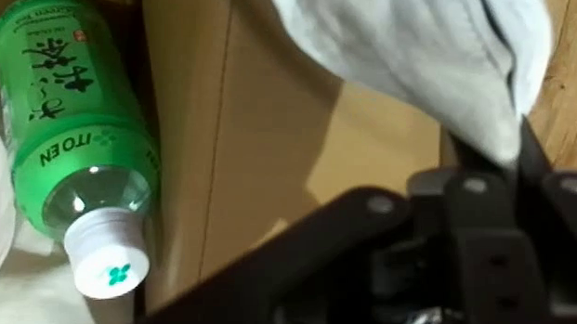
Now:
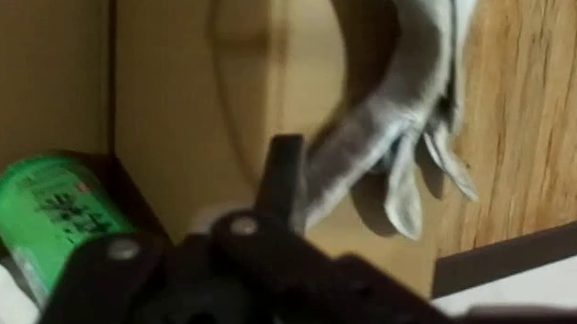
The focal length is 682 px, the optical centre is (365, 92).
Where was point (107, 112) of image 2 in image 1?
out of view
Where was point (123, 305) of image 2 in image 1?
on the gripper
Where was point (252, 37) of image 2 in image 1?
out of view
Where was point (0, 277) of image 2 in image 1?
out of view
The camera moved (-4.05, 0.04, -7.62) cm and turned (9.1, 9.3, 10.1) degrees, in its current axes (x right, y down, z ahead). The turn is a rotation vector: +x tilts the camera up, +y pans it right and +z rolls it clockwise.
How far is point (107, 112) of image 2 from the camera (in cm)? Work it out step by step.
Same point in image 1: out of view, so can't triangulate
Estimated depth ≈ 48.7 cm
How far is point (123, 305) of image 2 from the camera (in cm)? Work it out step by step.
Same point in image 1: it moves with the camera, so can't triangulate
Estimated depth ≈ 9.5 cm
